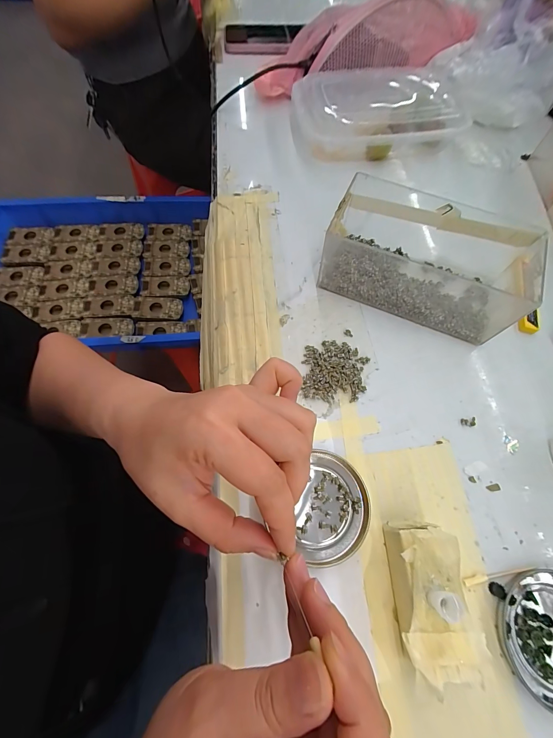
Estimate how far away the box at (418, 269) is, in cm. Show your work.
Edge pixels: (327, 229), (541, 301)
True size ~ 22.3 cm
Size in pixels = sqrt((541 - 327)**2 + (301 - 229)**2) = 226 px
Focal length ~ 310 px
Distance = focal length * true size / size in pixels = 310 * 22.3 / 226 = 30.6 cm
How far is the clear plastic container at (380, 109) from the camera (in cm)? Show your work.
Edge pixels: (290, 117), (470, 117)
True size ~ 24.1 cm
Size in pixels = 470 - 290 = 180 px
Distance = focal length * true size / size in pixels = 310 * 24.1 / 180 = 41.5 cm
